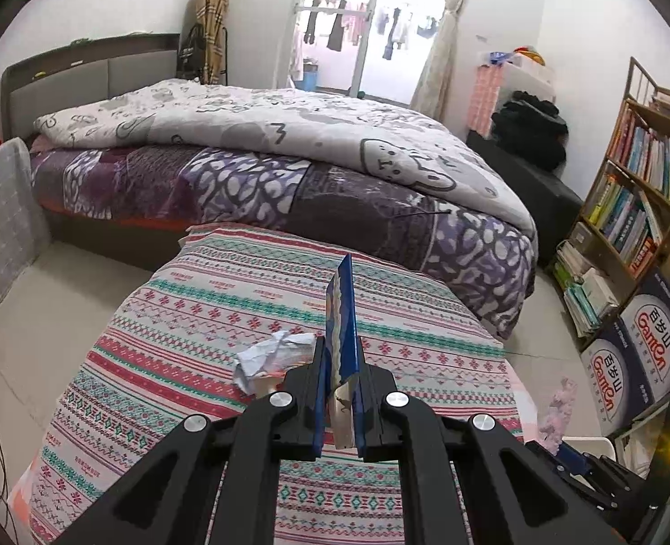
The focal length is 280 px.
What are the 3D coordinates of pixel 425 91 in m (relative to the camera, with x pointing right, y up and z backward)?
(0.729, 1.484, -1.829)

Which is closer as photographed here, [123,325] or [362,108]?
[123,325]

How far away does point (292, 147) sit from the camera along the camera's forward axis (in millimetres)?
544

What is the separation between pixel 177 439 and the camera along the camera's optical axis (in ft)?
0.175

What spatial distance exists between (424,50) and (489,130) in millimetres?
1023

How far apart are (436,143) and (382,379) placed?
0.894 metres

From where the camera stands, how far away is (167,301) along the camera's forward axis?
34.4 centimetres

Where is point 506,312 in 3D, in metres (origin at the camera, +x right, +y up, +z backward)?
(0.349, -0.080, -0.482)

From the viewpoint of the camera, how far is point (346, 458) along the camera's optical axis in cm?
24.1

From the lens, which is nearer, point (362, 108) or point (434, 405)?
point (434, 405)

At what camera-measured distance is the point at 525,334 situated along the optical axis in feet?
2.550

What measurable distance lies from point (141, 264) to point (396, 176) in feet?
2.544

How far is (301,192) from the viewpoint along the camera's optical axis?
0.496 metres

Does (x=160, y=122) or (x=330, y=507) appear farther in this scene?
(x=160, y=122)

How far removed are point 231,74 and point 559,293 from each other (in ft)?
9.935

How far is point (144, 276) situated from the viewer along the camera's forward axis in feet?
2.336

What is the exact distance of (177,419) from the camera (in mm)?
234

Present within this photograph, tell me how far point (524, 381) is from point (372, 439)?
843mm

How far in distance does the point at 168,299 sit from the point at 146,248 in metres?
0.448

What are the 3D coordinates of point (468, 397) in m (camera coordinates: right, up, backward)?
(0.175, -0.164, -0.309)

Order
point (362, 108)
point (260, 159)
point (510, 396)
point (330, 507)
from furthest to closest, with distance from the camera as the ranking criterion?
point (362, 108)
point (260, 159)
point (510, 396)
point (330, 507)

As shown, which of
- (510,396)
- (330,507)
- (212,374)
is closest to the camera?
(330,507)

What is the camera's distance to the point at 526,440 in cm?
25.8
